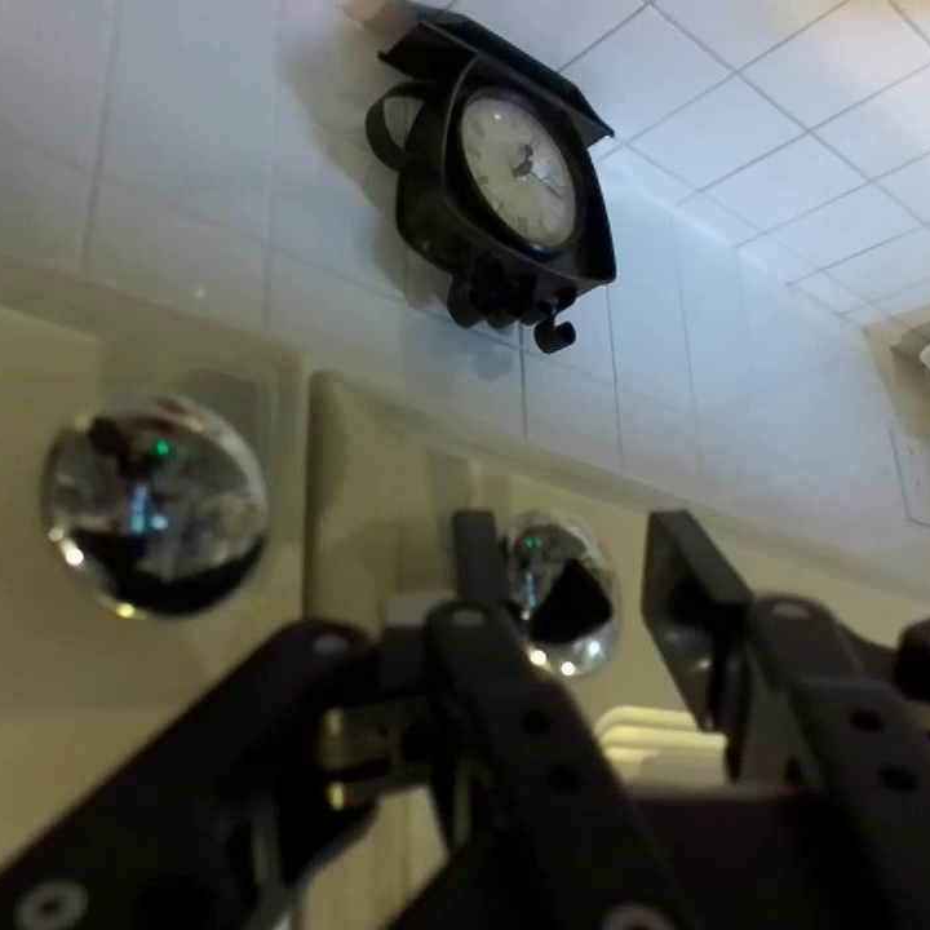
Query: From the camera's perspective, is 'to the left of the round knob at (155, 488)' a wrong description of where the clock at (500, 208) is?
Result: yes
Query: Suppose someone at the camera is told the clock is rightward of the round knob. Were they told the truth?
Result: yes
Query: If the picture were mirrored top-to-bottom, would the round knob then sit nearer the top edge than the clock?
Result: yes
